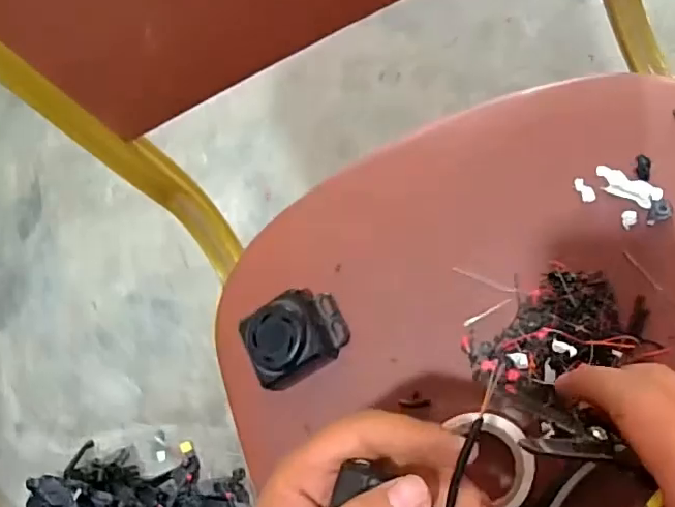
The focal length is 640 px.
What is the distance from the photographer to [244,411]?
16.71 inches

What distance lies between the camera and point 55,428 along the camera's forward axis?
1.037 meters

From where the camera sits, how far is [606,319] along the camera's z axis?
1.110ft

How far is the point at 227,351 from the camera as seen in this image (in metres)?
0.440

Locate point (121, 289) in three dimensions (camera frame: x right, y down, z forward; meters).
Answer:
(-0.363, 0.052, 1.022)

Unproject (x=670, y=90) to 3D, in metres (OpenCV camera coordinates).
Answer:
(0.208, -0.111, 0.360)

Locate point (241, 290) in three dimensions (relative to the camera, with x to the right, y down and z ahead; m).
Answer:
(-0.067, 0.025, 0.441)

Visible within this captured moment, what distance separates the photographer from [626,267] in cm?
34.4

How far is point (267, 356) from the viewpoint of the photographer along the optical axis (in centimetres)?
38.4

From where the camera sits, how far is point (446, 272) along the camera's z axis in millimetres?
386

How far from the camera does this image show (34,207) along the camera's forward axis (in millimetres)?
1172

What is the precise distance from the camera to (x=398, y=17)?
0.974 meters
